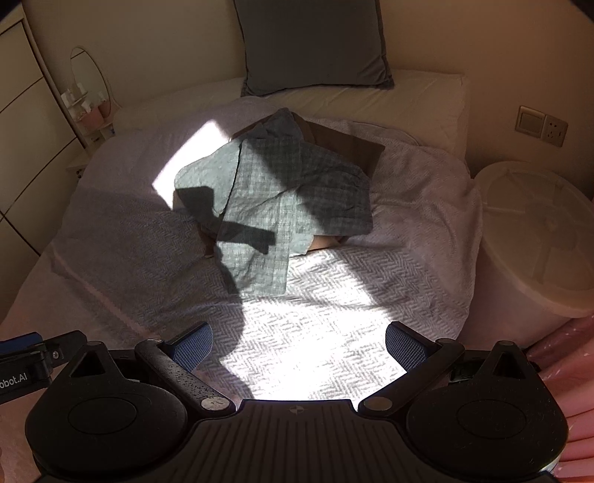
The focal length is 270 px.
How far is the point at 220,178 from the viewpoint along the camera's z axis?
1.604 feet

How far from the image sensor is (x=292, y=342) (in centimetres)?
36.4

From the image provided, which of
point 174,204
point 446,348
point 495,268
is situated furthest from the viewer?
point 174,204

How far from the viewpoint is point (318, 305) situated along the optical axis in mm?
364

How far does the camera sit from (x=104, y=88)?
3.751ft

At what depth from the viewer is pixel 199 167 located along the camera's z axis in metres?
0.53

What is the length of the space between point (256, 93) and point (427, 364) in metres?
0.79

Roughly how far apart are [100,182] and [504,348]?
3.286 feet

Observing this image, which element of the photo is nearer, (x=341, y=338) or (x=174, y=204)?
(x=341, y=338)

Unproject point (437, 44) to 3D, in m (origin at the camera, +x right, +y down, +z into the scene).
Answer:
(0.367, -0.537, 0.470)

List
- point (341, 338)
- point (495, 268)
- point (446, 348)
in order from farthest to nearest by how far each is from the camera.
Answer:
point (495, 268) > point (341, 338) > point (446, 348)

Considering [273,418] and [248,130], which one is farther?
[248,130]

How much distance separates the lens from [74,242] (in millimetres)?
763

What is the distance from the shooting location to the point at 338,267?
39.1cm

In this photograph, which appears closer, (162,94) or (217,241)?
(217,241)

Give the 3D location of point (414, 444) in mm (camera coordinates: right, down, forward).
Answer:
(24, 38, 41)

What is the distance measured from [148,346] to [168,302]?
0.48 meters

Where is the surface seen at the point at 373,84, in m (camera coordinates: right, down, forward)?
(0.190, -0.409, 0.543)

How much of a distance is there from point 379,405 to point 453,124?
0.67 metres

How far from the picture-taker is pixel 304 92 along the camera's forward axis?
0.62 meters

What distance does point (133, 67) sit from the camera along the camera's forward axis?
0.93 metres

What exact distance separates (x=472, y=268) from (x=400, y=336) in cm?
46.0

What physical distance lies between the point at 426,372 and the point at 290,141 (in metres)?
0.44
